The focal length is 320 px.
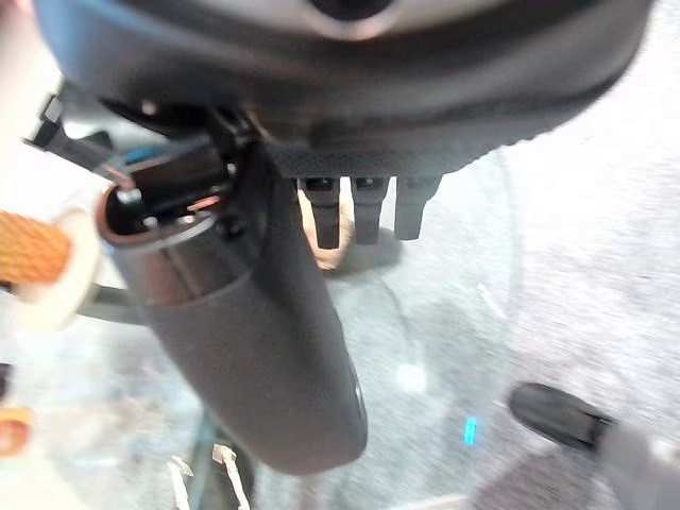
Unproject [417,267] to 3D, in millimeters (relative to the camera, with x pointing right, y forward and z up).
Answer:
(157, 634, -5)

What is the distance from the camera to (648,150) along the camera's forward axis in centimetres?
53.1

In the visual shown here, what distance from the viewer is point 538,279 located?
54.6cm

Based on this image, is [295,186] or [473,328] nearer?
[295,186]

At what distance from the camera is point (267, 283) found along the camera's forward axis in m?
0.064

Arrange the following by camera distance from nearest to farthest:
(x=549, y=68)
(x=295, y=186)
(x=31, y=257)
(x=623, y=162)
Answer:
1. (x=549, y=68)
2. (x=295, y=186)
3. (x=31, y=257)
4. (x=623, y=162)

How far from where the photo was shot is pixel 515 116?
0.055 m

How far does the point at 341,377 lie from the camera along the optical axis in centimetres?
9.1

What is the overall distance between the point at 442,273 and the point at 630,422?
1.117ft

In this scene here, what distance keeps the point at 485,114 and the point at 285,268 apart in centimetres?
4.6

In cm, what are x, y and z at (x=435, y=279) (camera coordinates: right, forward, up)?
(18.7, 61.3, -2.9)

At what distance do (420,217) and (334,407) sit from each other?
2.98 inches

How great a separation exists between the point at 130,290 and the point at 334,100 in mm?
50

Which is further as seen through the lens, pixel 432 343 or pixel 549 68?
pixel 432 343

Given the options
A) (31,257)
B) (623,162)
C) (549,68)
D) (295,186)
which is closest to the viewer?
(549,68)

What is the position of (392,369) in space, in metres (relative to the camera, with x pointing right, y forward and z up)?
(0.104, 0.606, -0.198)

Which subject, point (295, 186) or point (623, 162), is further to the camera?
point (623, 162)

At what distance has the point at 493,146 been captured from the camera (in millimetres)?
63

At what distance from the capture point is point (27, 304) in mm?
457

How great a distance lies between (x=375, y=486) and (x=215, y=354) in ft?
2.050

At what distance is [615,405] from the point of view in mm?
462

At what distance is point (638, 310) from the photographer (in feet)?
1.567

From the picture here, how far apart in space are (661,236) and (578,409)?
0.967 feet
